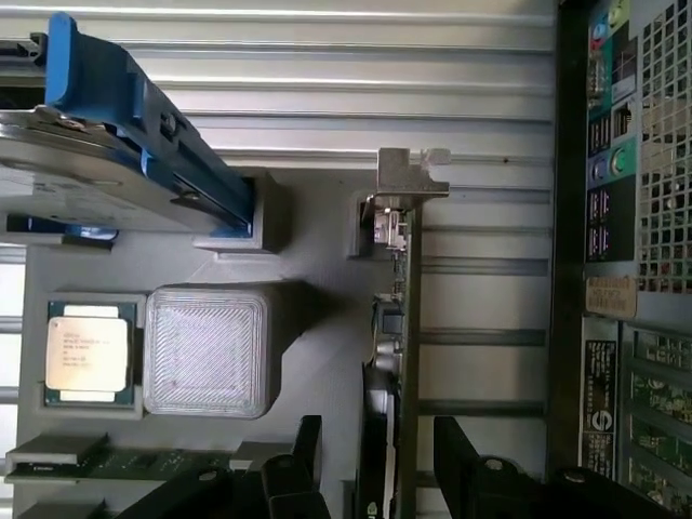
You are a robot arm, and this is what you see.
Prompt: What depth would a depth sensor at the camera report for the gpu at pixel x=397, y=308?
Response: 16.6 centimetres

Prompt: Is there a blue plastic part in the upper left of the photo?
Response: Yes, there is.

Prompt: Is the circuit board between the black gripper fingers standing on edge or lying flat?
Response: It is standing on edge.

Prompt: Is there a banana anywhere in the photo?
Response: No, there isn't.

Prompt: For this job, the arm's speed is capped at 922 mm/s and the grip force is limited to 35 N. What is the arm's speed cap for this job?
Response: The arm's speed is capped at 922 mm/s.

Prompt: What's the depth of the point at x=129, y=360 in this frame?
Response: 21.8 centimetres

